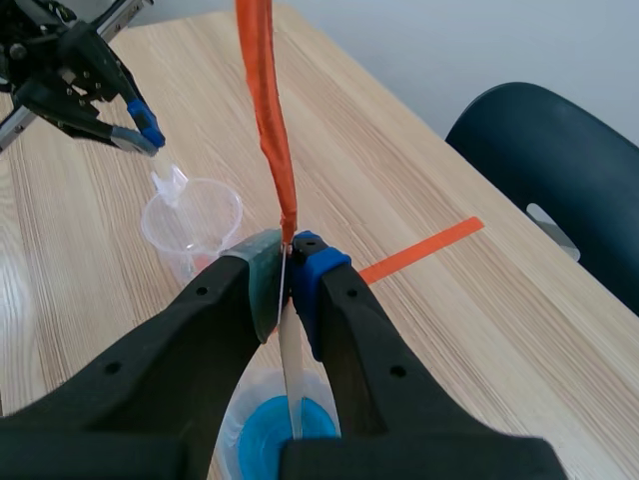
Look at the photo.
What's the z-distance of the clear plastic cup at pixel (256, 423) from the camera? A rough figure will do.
Depth: 32 centimetres.

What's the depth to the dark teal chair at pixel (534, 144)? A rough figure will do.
56 centimetres, roughly.

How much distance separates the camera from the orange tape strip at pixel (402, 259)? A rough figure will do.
I'd estimate 46 centimetres.

